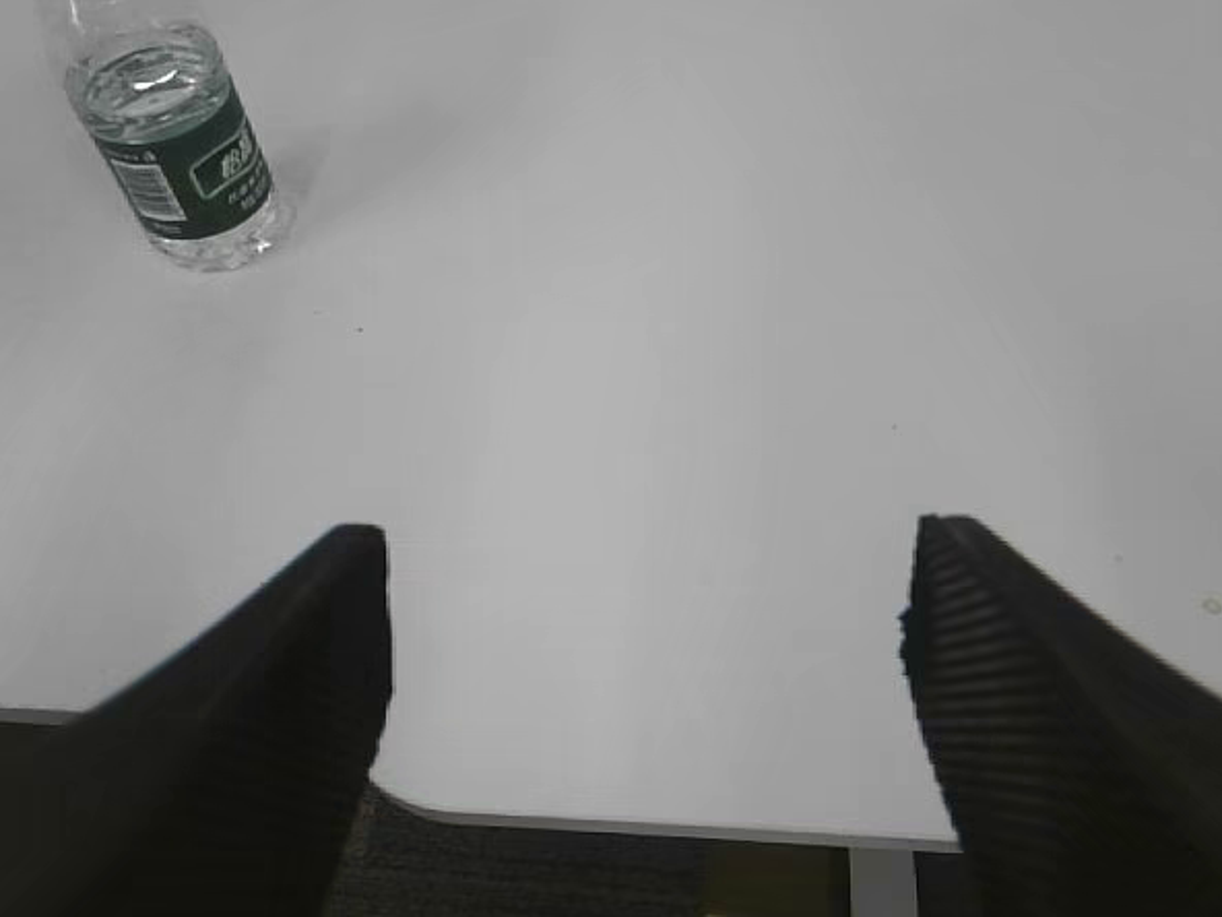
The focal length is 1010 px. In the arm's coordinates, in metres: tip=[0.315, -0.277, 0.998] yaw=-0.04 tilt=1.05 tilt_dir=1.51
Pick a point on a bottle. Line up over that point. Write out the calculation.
Bottle: at (131, 44)
Going straight down, the gripper lands at: (618, 914)
Error right in the image ≈ -0.180 m
Error up in the image ≈ 0.270 m
Image right, in the arm's axes = (cos(yaw), sin(yaw)) = (cos(-0.04), sin(-0.04)) = (0.999, -0.040)
Image up, in the arm's axes = (-sin(yaw), cos(yaw)) = (0.040, 0.999)
Move = error right × image right + error up × image up = -0.180 × (0.999, -0.040) + 0.270 × (0.040, 0.999) = (-0.169, 0.277) m
New position = tip + move = (0.315, -0.277) + (-0.169, 0.277) = (0.146, 0.000) m
Length of the move = √((-0.169)² + 0.277²) = 0.324 m
Lined up already (within 0.02 m)? 0.324 ≥ 0.02, so no
